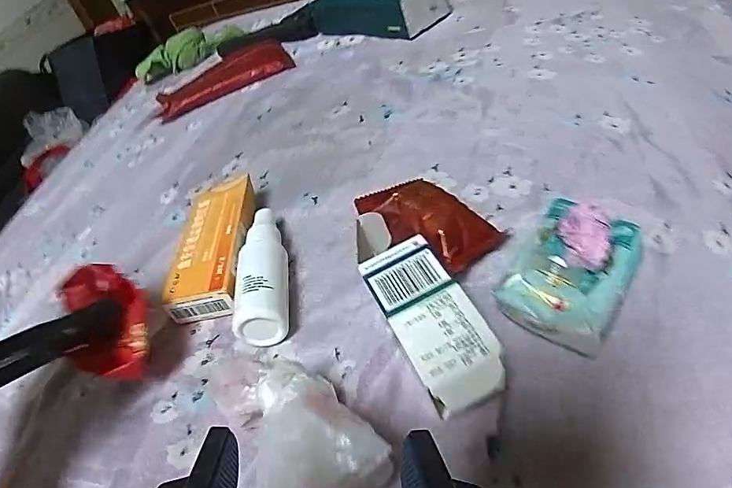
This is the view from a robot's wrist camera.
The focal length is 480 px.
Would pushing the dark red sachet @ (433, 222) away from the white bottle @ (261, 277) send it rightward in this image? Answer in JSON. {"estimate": "yes"}
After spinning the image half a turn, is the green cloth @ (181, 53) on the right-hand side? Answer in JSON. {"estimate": "yes"}
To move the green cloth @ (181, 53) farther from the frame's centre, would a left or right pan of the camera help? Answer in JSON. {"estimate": "right"}
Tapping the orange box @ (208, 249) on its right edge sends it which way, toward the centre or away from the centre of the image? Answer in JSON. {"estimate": "away from the centre"}
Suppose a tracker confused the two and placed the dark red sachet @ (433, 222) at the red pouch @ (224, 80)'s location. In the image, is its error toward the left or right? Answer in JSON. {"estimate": "left"}
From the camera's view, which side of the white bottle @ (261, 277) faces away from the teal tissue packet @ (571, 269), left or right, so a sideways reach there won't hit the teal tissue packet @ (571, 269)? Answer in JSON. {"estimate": "left"}
